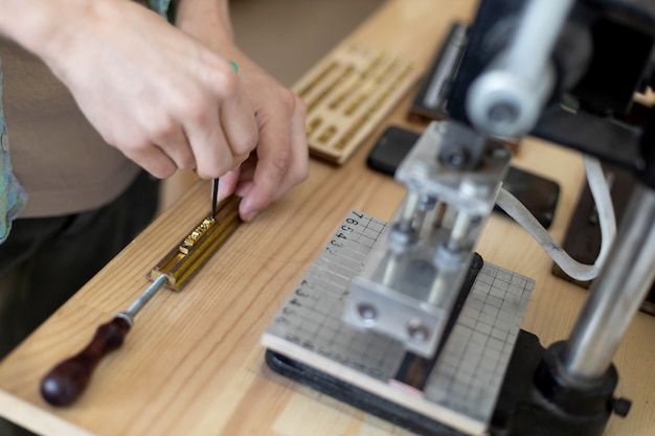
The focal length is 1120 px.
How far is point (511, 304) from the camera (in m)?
0.794
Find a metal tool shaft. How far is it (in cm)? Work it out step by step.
Pixel: (143, 298)
Edge pixels: (126, 317), (165, 276)
Size in the image = sqrt((165 - 126)^2 + (317 - 276)^2) = 57 px
True size: about 4.0 cm
Distance = focal length * true size / size in the image = 1120 * 4.0 / 57 = 78.6 cm
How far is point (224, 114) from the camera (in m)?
0.768
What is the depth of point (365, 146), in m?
1.002
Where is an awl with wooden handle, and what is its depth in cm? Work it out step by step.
Pixel: (122, 321)
Edge pixels: (47, 400), (240, 200)
Size in the image = sqrt((240 - 47)^2 + (400 - 200)^2) = 278 px
True size: about 20.0 cm
Distance = focal length * true size / size in the image = 1120 * 20.0 / 278 = 80.6 cm
